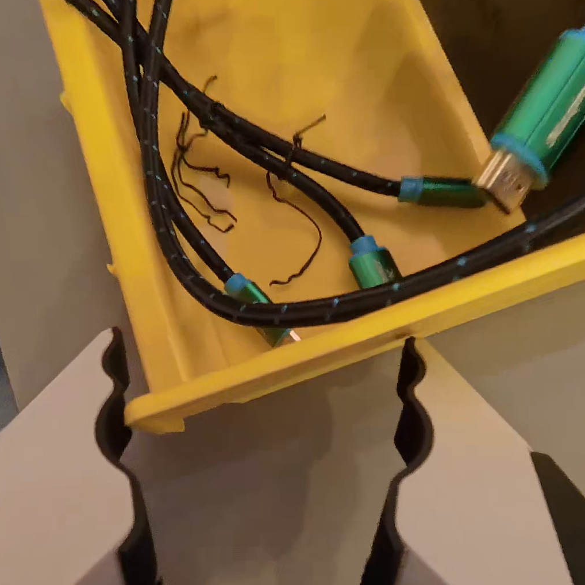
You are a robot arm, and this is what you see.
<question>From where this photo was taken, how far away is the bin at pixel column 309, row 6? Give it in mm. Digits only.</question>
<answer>246</answer>
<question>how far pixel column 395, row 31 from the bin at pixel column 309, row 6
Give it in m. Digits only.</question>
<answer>0.043</answer>
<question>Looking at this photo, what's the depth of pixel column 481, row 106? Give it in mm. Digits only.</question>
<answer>205</answer>
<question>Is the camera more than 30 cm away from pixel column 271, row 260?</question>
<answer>No</answer>
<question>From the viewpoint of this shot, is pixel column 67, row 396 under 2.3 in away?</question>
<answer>No</answer>
